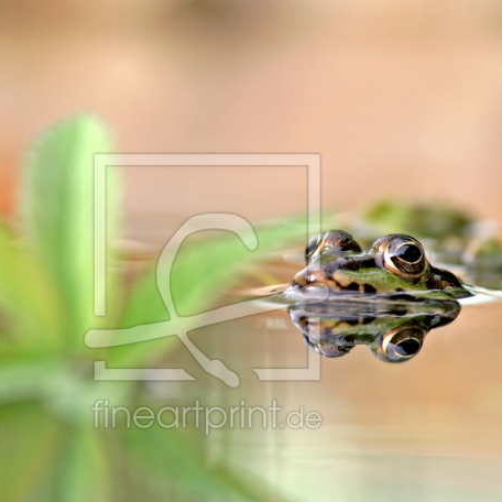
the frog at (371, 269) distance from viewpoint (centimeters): 24
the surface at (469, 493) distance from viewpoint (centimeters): 16
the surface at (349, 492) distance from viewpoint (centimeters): 16
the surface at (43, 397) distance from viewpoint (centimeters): 18
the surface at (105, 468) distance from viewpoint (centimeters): 17
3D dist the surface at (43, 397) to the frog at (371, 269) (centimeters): 8
